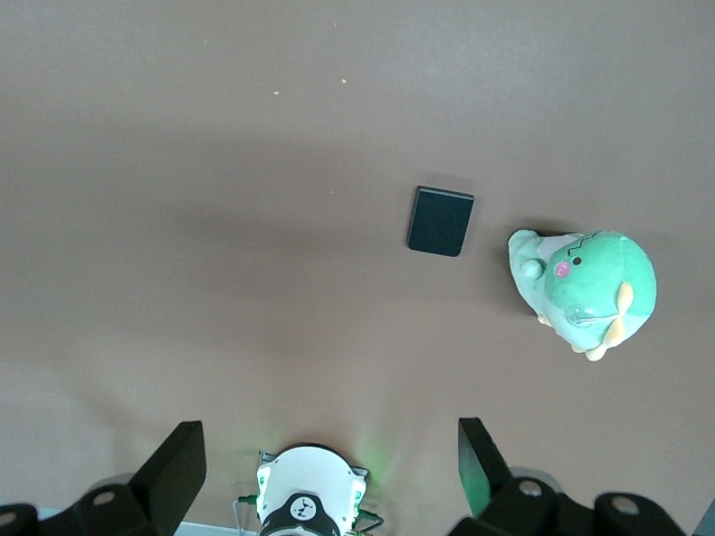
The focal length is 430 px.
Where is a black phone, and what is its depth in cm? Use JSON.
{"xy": [440, 220], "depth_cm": 56.3}
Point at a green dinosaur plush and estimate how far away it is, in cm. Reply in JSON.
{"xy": [587, 285], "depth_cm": 41.5}
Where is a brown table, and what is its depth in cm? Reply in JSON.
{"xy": [202, 168], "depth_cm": 56.1}
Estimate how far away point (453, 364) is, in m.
0.650
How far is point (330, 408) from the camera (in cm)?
69.3
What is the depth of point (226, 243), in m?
0.599
